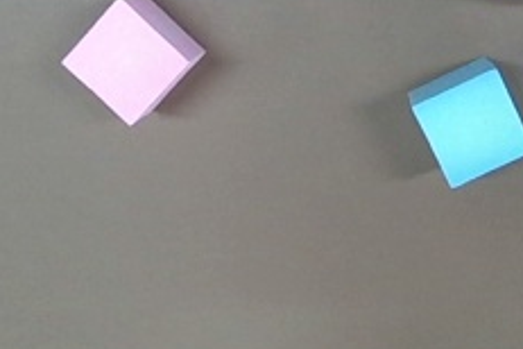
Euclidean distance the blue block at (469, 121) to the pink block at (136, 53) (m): 0.220
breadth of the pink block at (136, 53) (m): 0.069
